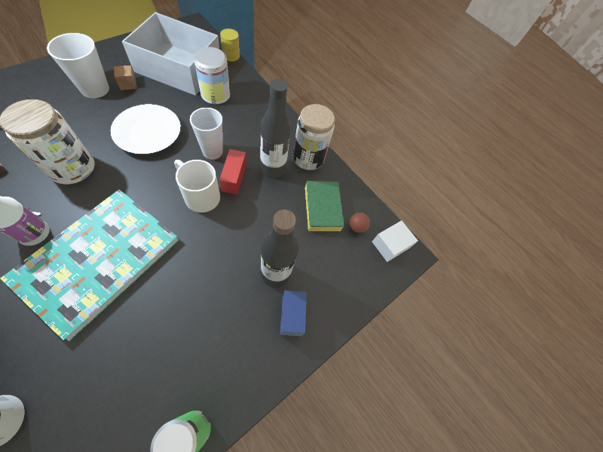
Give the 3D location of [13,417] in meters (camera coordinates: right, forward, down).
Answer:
(-0.412, 0.442, 0.275)

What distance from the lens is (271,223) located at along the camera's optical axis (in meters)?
0.663

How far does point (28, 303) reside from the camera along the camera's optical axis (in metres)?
0.517

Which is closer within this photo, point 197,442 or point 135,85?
point 197,442

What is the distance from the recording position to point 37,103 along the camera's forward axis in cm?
54.3

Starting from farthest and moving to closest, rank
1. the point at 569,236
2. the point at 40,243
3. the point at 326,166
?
the point at 569,236 > the point at 326,166 > the point at 40,243

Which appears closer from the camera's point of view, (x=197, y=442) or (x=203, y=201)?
(x=197, y=442)

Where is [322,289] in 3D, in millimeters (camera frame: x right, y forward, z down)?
(41, 612, 127)

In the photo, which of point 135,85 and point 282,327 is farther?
point 135,85

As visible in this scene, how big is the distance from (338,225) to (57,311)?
1.722ft

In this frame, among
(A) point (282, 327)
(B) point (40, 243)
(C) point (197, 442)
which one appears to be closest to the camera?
(C) point (197, 442)

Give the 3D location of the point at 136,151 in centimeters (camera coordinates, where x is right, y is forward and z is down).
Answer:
(-36.2, 67.7, -16.3)

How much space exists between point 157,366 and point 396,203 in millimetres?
1382

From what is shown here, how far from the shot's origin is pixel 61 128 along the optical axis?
55.2 centimetres

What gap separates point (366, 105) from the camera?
76.07 inches

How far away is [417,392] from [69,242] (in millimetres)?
1280

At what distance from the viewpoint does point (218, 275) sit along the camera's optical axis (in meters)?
0.598

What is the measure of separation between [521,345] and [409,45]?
208.1 cm

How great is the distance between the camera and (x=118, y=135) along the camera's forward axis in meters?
0.696

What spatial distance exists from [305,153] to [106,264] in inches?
17.67

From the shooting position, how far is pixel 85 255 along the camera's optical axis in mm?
565

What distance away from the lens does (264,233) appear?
0.649 metres

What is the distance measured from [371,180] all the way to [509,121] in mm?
1152
